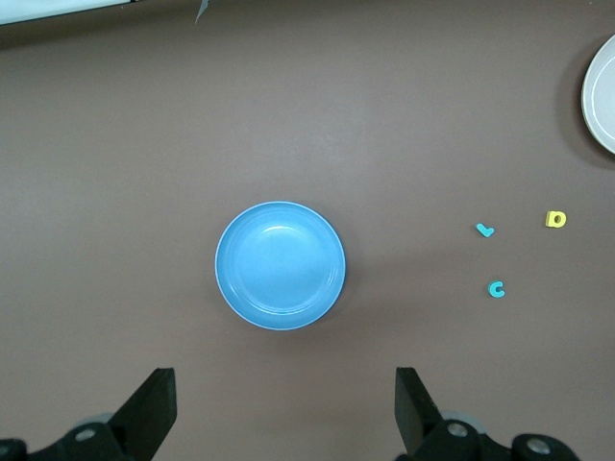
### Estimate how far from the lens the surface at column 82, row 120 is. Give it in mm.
Roughly 579 millimeters

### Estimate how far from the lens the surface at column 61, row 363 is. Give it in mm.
Roughly 616 millimeters

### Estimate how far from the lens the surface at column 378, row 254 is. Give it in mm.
Roughly 578 millimeters

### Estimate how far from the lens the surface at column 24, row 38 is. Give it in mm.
Roughly 573 millimeters

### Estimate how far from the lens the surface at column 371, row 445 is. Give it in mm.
Roughly 604 millimeters

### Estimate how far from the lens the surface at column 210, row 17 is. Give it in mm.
Roughly 557 millimeters

